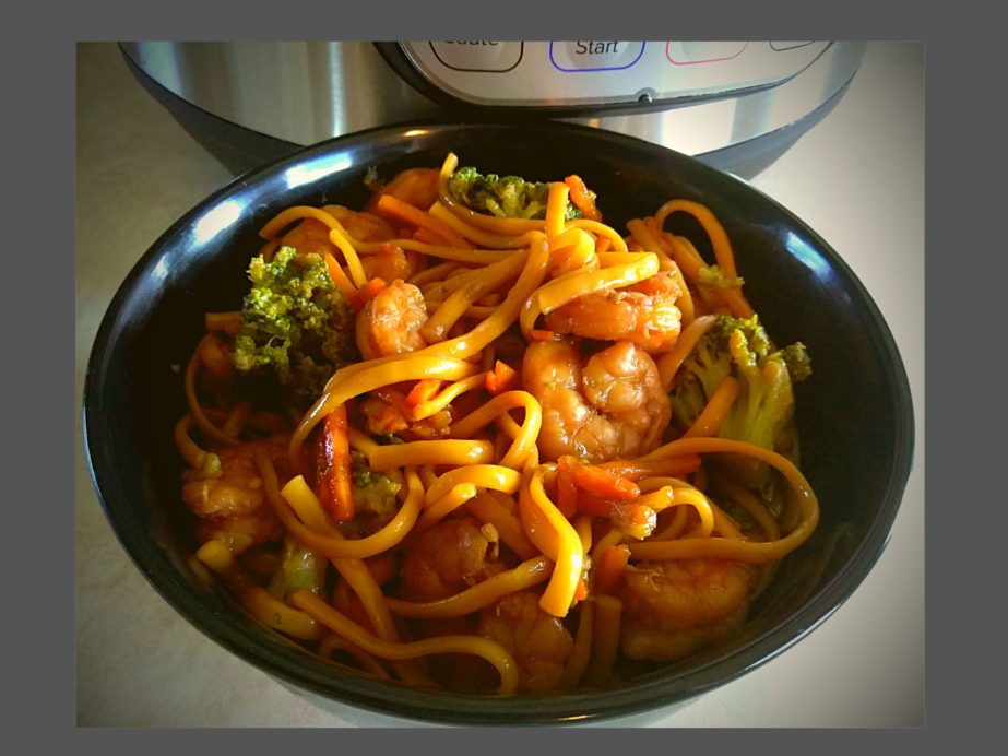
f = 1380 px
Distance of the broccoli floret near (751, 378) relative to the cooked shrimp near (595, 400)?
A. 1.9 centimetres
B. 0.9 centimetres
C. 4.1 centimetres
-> C
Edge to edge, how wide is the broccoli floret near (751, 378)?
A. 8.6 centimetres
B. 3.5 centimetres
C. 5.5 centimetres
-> B
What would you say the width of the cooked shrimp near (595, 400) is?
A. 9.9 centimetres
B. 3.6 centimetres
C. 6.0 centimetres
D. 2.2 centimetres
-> B
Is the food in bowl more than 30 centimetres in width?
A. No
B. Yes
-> A
